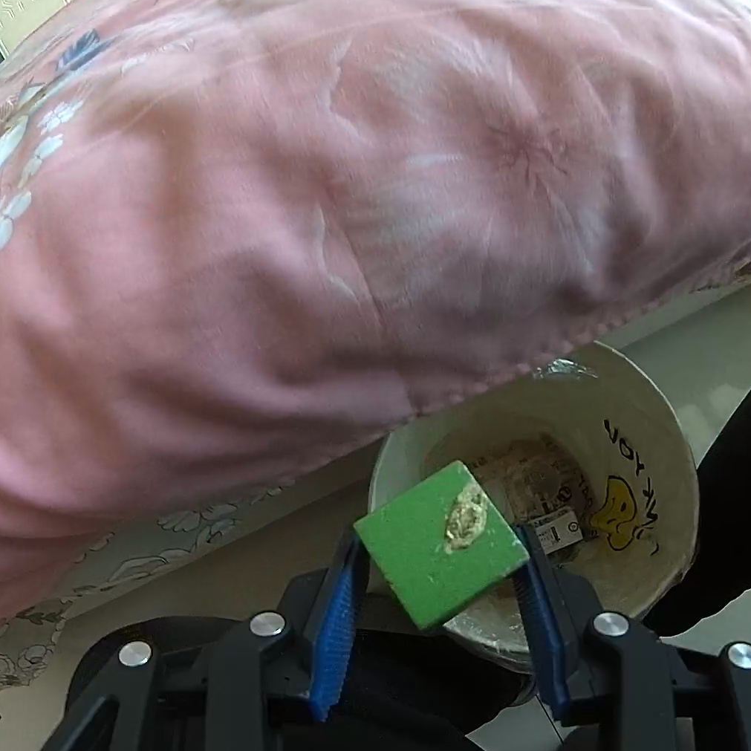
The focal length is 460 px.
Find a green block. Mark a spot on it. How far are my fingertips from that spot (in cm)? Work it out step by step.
Where the fingertips would meet: pixel (443, 545), depth ≈ 13.1 cm
Green block: pixel (440, 544), depth ≈ 9.8 cm
Ahead = object depth − fingertip depth = 9.8 − 13.1 = -3.3 cm
Right of the fingertips ≈ 0.0 cm
Down from the fingertips ≈ -0.9 cm
Total distance = √(ahead² + right² + down²) = √((-3.3)² + 0.0² + (-0.9)²) = 3.4 cm
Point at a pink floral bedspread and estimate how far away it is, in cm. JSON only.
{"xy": [280, 199], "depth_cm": 11.7}
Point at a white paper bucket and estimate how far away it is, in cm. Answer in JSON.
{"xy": [593, 400], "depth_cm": 41.5}
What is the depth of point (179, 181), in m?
0.109
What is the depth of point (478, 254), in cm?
14.7
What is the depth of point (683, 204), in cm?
16.6
